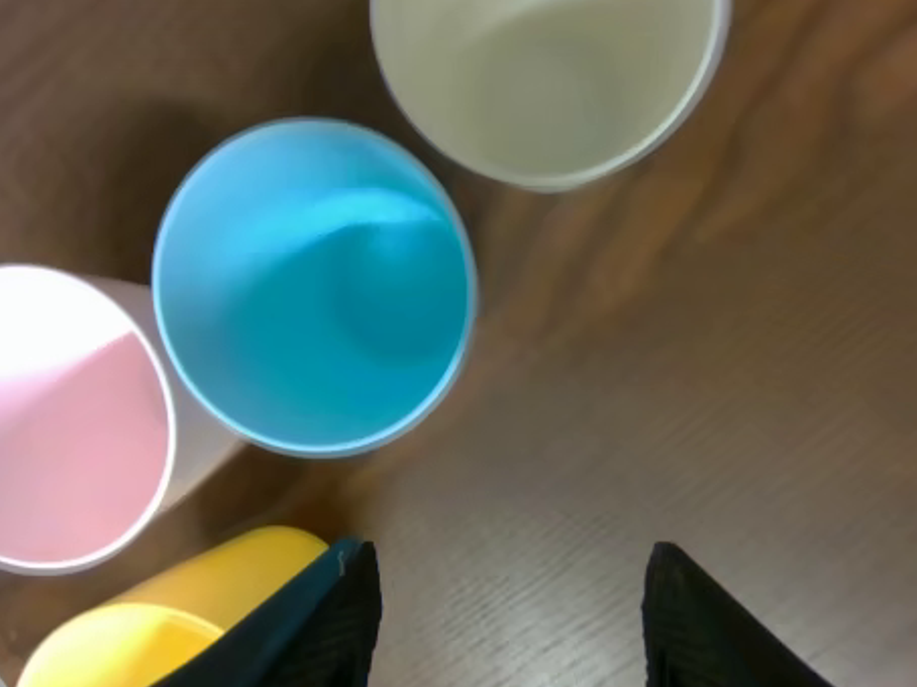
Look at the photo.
Exchanging the yellow cup at (134, 639) with the whitish cup at (546, 83), does the whitish cup at (546, 83) travel toward the image's right or left side?

left

If the yellow cup at (134, 639) were moved across to the opposite side of the gripper, which way would it go in the image, left or right?

right

